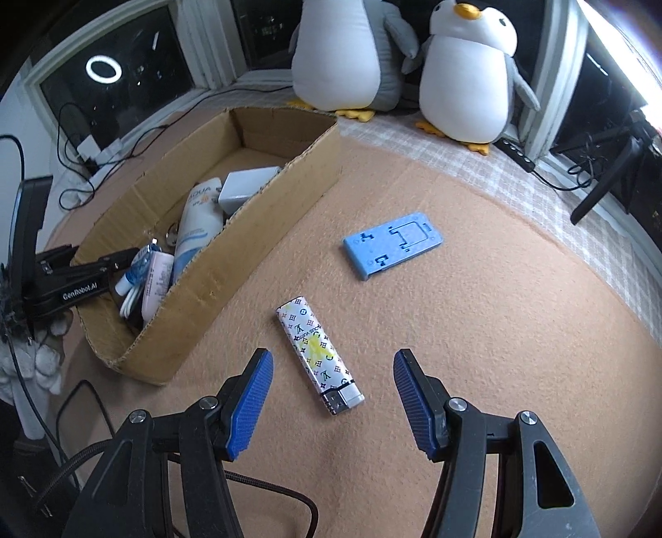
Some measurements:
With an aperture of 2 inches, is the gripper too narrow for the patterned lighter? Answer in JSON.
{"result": false}

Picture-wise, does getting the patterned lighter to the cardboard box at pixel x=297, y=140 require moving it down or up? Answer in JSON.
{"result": "up"}

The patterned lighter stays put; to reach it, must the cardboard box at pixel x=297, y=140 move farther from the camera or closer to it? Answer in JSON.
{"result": "closer"}

